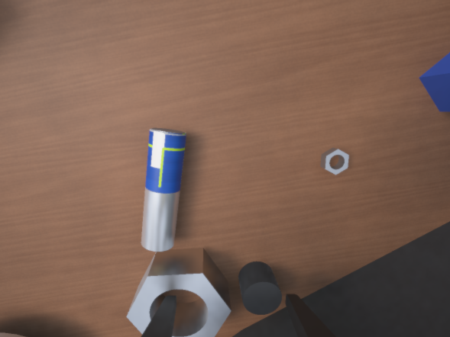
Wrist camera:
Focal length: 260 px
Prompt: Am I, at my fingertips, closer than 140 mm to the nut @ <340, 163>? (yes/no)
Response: Yes.

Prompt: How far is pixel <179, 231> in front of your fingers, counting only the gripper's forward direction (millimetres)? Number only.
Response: 20

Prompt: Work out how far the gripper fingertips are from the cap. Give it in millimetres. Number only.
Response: 14

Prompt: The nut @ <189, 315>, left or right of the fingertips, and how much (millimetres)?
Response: 19 left

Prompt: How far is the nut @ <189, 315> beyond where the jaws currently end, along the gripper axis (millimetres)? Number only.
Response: 13

